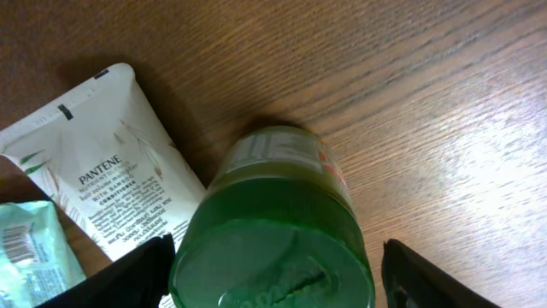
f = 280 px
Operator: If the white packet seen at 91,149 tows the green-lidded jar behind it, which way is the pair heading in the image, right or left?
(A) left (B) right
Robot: A
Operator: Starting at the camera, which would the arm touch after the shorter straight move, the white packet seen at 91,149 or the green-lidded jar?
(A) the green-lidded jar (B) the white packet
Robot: A
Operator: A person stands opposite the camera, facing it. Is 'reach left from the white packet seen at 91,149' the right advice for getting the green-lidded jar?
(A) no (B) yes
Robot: B
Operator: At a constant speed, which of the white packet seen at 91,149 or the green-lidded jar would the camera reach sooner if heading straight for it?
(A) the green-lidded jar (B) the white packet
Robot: A
